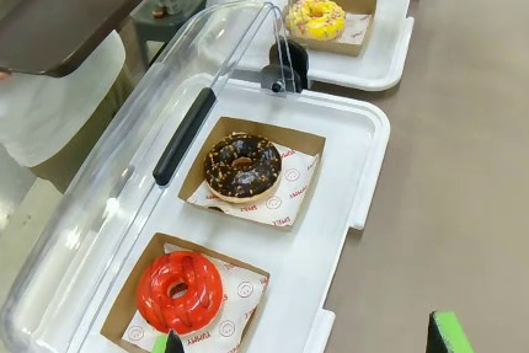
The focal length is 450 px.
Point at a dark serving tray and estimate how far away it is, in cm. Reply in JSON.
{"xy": [54, 15], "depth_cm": 49.8}
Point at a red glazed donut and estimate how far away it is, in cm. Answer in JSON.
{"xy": [188, 313], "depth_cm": 43.0}
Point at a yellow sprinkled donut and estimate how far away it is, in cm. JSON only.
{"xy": [314, 17], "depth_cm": 66.5}
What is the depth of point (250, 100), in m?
0.596
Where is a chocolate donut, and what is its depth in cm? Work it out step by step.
Pixel: (244, 162)
Edge pixels: (204, 167), (281, 167)
Size in the image = 281 - 204 = 77 px
Physical size ~ 9.0 cm
Depth = focal length * physical size / size in the image = 450 * 9.0 / 77 = 52.6 cm
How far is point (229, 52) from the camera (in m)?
0.401
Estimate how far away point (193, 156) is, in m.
0.565
